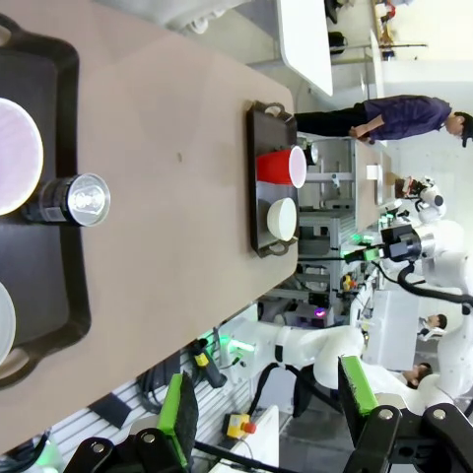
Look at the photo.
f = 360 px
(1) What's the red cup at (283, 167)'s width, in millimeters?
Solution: Best guess: 92mm.
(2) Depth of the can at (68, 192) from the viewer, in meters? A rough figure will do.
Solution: I'd estimate 0.36m.
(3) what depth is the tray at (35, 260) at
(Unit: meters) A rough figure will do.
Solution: Roughly 0.42m from the viewpoint.
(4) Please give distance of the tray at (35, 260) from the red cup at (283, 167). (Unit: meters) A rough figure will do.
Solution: About 0.69m apart.
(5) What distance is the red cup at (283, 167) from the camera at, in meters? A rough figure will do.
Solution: It's roughly 0.94m from the lens.
